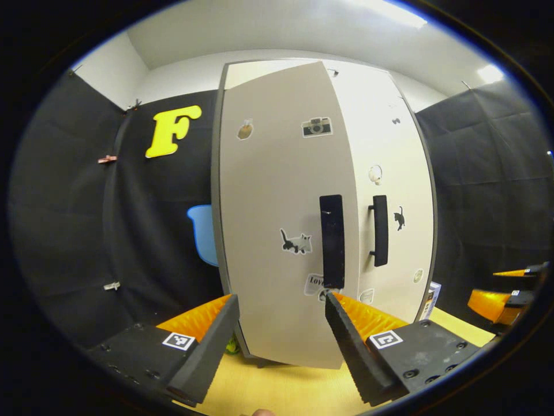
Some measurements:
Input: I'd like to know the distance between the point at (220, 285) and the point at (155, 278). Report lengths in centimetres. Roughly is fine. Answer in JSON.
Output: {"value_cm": 32}
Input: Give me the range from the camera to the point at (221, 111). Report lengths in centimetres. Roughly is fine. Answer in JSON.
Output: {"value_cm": 35}
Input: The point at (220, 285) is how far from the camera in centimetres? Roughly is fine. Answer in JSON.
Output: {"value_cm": 70}
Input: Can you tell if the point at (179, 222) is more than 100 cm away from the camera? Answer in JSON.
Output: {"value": false}
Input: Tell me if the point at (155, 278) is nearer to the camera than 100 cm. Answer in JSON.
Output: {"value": true}
